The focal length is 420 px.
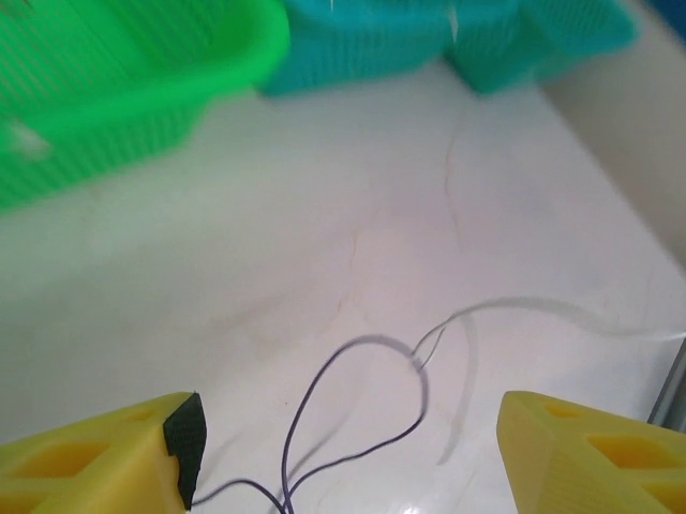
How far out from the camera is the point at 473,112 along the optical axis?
1.487ft

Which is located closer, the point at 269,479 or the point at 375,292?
the point at 269,479

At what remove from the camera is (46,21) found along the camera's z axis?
0.840ft

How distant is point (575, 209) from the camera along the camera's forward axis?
46.4cm

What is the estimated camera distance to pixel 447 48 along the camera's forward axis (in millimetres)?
462

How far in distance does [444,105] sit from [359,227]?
0.674 ft

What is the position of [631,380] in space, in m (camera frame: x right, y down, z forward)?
(0.260, 0.112, 0.375)

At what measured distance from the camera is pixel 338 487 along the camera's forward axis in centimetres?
22.1

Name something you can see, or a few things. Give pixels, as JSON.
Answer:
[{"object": "thin dark cable", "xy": [323, 397]}]

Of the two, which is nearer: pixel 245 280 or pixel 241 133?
pixel 245 280

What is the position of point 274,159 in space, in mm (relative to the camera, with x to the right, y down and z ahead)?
(-49, -69, 298)

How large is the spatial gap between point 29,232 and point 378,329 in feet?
0.66

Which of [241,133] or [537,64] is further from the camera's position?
[537,64]

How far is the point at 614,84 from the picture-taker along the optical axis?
0.55m

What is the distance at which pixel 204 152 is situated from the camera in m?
0.27

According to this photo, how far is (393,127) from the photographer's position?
0.38 metres

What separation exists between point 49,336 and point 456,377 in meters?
0.24

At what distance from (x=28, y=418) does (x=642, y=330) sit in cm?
49.6
